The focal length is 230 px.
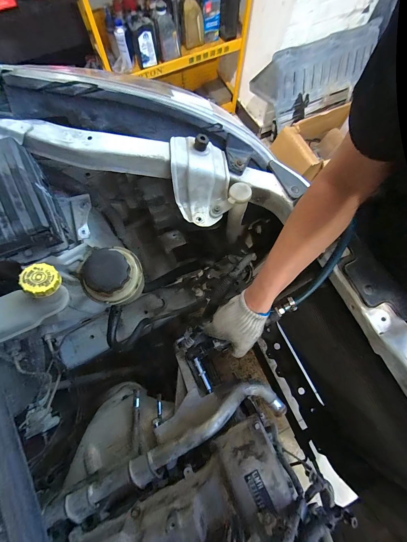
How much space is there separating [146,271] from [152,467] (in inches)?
16.39

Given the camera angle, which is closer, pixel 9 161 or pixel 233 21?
pixel 9 161

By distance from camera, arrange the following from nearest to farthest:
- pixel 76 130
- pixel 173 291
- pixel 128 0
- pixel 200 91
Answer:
pixel 76 130 < pixel 173 291 < pixel 128 0 < pixel 200 91

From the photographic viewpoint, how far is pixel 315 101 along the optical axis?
1.426 metres

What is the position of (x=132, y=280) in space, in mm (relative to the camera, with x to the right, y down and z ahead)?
(-117, 16, 384)

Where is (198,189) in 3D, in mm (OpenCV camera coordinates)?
(-9, -145, 415)

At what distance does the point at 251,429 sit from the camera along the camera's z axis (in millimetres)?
393

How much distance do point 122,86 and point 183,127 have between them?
0.364 ft

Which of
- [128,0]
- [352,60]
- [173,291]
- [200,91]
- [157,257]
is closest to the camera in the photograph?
[157,257]

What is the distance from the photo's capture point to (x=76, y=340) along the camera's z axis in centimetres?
68.7

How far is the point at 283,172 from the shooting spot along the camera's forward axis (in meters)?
0.473

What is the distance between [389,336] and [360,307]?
61 millimetres

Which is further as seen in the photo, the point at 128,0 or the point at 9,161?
the point at 128,0

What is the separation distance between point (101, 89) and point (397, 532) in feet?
3.549

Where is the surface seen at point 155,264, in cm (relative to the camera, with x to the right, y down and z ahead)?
(-13.4, -1.7, 64.8)

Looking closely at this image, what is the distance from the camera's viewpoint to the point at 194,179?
0.402m

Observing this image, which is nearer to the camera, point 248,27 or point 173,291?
point 173,291

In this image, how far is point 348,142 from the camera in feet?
1.069

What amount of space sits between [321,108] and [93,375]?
1.860 m

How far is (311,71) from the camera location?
129.1 centimetres

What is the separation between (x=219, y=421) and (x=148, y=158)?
1.504 feet

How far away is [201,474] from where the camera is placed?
0.374 meters

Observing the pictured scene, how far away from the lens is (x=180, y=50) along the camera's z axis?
1.314 meters
